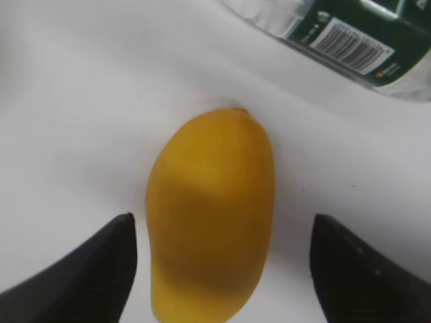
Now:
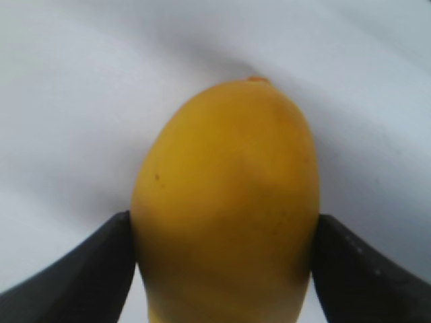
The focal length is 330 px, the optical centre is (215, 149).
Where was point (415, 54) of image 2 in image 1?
[313, 100]
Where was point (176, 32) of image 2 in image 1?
[150, 96]
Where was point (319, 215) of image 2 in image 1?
on the gripper
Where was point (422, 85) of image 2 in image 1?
[322, 120]
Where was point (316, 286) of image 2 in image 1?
on the gripper
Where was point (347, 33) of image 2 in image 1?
[264, 90]
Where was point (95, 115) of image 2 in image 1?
[97, 153]
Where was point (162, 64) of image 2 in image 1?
[141, 116]
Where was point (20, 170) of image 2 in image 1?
[45, 194]
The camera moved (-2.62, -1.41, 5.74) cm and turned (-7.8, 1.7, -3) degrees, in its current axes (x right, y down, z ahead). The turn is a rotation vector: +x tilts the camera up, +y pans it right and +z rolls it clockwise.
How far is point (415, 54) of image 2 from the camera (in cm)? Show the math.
In image 1: (313, 100)
Lens distortion: small
With the camera's turn undone = (313, 100) rotated by (7.8, -1.7, 3) degrees = (309, 59)
Shift in x = 309 - 415 = -106 px
Pixels from centre = 309 - 215 = 94 px
Depth = (focal length × move right - pixels from centre × move ahead) / shift = (330 × (-2.62) - 94 × 5.74) / (-106) = (-864.6 - 539.56) / (-106) = -1404.16 / (-106) = 13.2 cm
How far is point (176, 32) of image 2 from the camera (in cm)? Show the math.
In image 1: (150, 96)
Lens distortion: small
With the camera's turn undone = (150, 96) rotated by (7.8, -1.7, 3) degrees = (142, 44)
Shift in x = 142 - 176 = -34 px
Pixels from centre = 142 - 215 = -73 px
Depth = (focal length × move right - pixels from centre × move ahead) / shift = (330 × (-2.62) - (-73) × 5.74) / (-34) = (-864.6 - (-419.02)) / (-34) = -445.58 / (-34) = 13.1 cm
